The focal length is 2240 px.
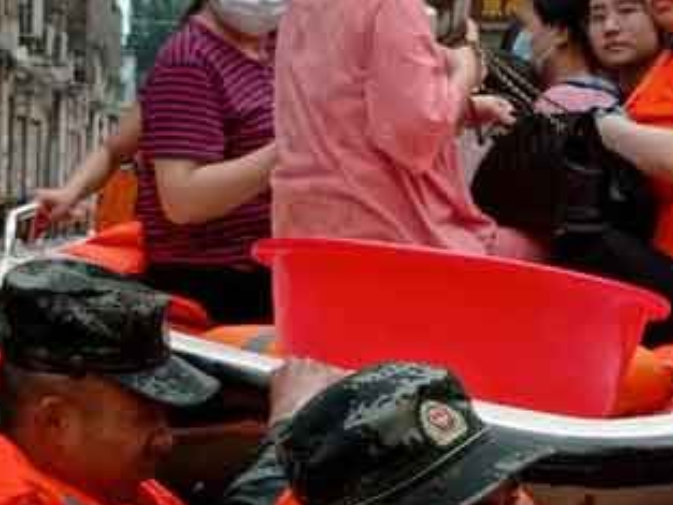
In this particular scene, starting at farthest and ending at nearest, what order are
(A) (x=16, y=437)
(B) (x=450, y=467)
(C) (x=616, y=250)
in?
1. (C) (x=616, y=250)
2. (A) (x=16, y=437)
3. (B) (x=450, y=467)

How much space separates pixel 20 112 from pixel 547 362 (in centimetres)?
4941

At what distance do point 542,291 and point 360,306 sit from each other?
1.25ft

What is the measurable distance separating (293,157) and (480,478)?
1939 millimetres

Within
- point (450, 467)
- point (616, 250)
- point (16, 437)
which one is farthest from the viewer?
point (616, 250)

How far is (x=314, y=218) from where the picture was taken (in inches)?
195

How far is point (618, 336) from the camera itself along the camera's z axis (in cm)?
481

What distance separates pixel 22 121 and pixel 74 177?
4754cm

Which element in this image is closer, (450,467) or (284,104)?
(450,467)

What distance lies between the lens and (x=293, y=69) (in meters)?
4.94

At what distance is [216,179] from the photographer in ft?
18.0

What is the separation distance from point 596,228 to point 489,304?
0.88 metres

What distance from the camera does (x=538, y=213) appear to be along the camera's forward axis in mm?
5688

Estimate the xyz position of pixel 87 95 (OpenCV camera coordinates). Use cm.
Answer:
(-801, -504, 7305)

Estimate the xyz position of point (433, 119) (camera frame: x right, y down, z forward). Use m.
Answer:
(0.20, -0.28, 4.71)

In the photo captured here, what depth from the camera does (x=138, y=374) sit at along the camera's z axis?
171 inches

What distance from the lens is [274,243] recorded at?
460 centimetres

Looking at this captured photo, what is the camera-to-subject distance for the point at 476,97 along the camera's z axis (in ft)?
16.2

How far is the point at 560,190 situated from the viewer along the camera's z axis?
5.60m

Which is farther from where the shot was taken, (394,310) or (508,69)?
(508,69)

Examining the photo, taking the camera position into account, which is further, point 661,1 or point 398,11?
point 661,1

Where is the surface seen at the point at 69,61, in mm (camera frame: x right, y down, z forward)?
(-7784, -5588, 66481)

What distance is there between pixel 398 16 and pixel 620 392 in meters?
1.04
